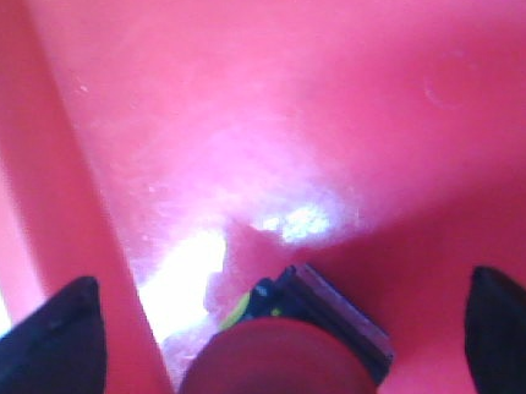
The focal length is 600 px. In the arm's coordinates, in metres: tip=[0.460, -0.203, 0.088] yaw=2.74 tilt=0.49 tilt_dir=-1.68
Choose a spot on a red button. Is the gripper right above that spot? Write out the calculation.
Red button: pixel (280, 390)
Going straight down, the gripper lands at: (297, 320)
Error right in the image ≈ -0.001 m
Error up in the image ≈ -0.009 m
Image right, in the arm's axes = (cos(yaw), sin(yaw)) = (cos(2.74), sin(2.74)) = (-0.920, 0.391)
Image up, in the arm's axes = (-sin(yaw), cos(yaw)) = (-0.391, -0.920)
Move = error right * image right + error up * image up = -0.001 * (-0.920, 0.391) + (-0.009) * (-0.391, -0.920) = (0.004, 0.008) m
Goal = tip + move = (0.460, -0.203) + (0.004, 0.008) = (0.464, -0.195) m
Length of the move = sqrt(0.004^2 + 0.008^2) = 0.009 m
Lined up (within 0.02 m)? 0.009 < 0.02, so yes
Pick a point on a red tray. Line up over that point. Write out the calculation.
Red tray: pixel (409, 72)
Going straight down, the gripper lands at: (297, 320)
Error right in the image ≈ 0.026 m
Error up in the image ≈ 0.062 m
Image right, in the arm's axes = (cos(yaw), sin(yaw)) = (cos(2.74), sin(2.74)) = (-0.920, 0.391)
Image up, in the arm's axes = (-sin(yaw), cos(yaw)) = (-0.391, -0.920)
Move = error right * image right + error up * image up = 0.026 * (-0.920, 0.391) + 0.062 * (-0.391, -0.920) = (-0.048, -0.047) m
Goal = tip + move = (0.460, -0.203) + (-0.048, -0.047) = (0.412, -0.250) m
Length of the move = sqrt((-0.048)^2 + (-0.047)^2) = 0.067 m
Lined up to begin with (within 0.02 m)? 0.067 >= 0.02, so no
